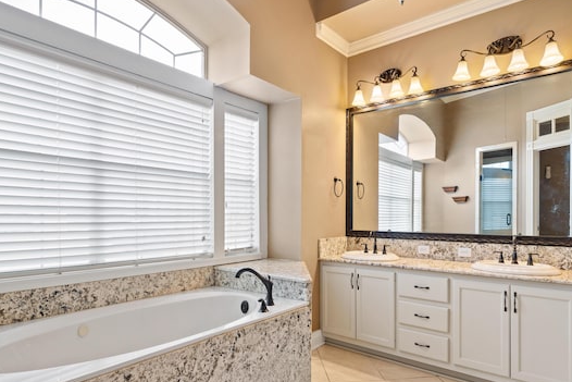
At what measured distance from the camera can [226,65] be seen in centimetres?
278

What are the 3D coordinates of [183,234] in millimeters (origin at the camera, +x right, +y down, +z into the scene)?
(-770, 334, 2615)

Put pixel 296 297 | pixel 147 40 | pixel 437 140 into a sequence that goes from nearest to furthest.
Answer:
pixel 296 297 → pixel 147 40 → pixel 437 140

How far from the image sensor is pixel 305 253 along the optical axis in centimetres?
309

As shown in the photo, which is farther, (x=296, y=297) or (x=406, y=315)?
(x=406, y=315)

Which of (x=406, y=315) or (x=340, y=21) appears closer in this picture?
(x=406, y=315)

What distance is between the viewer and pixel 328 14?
320cm

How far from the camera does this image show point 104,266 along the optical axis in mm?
2190

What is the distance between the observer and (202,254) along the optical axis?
2736 mm

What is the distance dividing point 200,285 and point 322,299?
3.94 feet

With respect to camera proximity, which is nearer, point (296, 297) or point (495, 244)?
point (296, 297)

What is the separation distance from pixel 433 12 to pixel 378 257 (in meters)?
2.27

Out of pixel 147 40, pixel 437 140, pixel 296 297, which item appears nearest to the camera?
pixel 296 297

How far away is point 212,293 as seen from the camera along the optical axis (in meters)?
2.49

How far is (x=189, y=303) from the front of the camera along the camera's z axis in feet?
7.79

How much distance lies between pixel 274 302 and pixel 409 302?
1.22 metres

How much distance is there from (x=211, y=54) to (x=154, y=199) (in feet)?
4.30

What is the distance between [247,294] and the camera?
7.91 ft

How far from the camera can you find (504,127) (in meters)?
2.69

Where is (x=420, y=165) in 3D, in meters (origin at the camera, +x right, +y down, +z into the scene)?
(1.29, -0.24, 3.17)

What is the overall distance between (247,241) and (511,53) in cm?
272

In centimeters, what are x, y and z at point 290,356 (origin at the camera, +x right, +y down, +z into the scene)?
(3, 98, 198)

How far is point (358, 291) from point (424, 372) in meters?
0.81
